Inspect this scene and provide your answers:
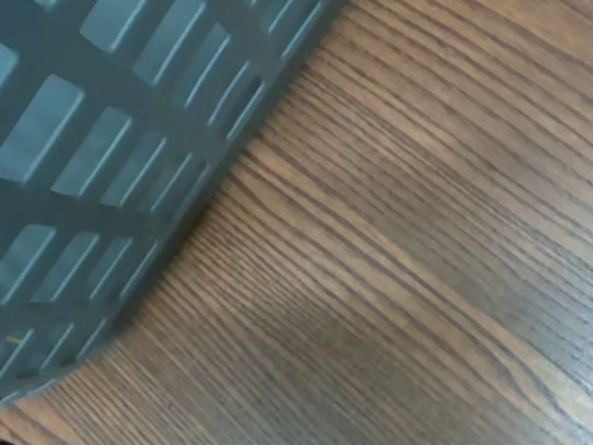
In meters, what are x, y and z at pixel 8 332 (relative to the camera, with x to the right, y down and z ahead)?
(-0.085, 0.033, 0.181)

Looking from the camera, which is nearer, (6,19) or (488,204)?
(6,19)

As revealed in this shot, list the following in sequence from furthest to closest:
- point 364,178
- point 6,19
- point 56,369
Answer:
point 364,178, point 56,369, point 6,19

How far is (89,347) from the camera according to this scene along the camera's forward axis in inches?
9.95

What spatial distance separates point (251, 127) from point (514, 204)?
11.4cm

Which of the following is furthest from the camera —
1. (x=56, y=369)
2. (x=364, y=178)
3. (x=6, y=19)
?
(x=364, y=178)

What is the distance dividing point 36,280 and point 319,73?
0.16 metres

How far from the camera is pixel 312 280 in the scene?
0.27 metres

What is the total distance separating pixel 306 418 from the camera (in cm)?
25.6

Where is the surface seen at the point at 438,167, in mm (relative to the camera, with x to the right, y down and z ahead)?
(61, -23, 257)

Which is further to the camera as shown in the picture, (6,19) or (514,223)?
(514,223)

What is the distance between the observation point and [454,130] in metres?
0.26

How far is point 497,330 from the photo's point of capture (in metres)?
0.24

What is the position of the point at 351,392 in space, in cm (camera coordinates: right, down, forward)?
(2.4, 7.3, 25.2)

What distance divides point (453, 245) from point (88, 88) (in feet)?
0.53

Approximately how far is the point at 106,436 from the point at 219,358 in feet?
0.22

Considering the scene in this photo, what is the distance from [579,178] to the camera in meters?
0.24

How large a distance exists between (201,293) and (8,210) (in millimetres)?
137

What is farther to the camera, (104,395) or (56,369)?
(104,395)

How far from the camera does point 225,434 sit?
0.868ft

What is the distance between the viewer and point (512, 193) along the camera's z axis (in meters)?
0.25

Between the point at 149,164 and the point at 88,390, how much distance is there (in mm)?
144

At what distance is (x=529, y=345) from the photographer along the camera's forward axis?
0.24m
